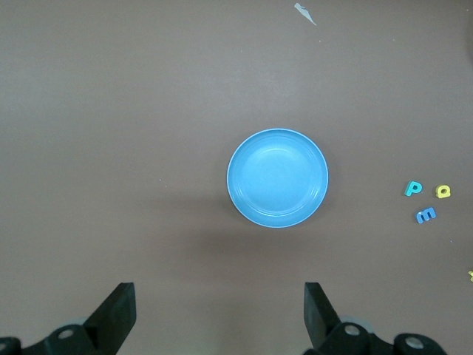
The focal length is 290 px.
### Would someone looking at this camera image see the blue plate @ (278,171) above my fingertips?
Yes.

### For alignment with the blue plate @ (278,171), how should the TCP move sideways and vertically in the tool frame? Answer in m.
Move 0.089 m to the right and 0.043 m up to align with the blue plate @ (278,171).

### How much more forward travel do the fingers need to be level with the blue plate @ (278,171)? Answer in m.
Looks like 0.417 m.

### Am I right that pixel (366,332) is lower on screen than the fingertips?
Yes.

